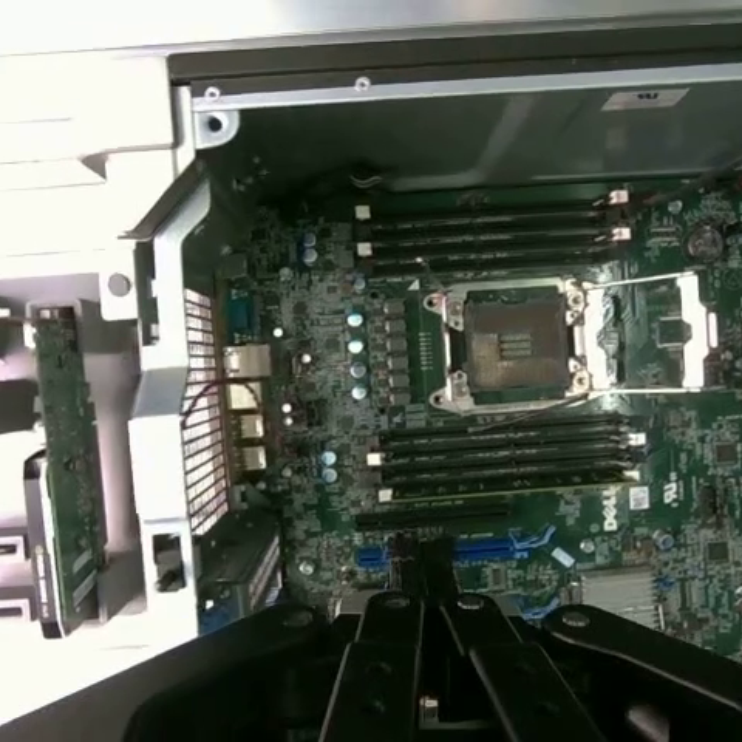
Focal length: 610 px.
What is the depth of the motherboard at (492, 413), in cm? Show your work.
Real size ≈ 23.3 cm
Opposite edges: (483, 190), (501, 593)
Size in the image = √((501 - 483)² + (593 - 190)²) = 403 px
Depth = focal length · real size / size in the image = 610 · 23.3 / 403 = 35.3 cm
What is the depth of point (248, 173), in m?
0.27
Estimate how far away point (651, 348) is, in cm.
35.1
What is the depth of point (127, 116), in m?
0.20
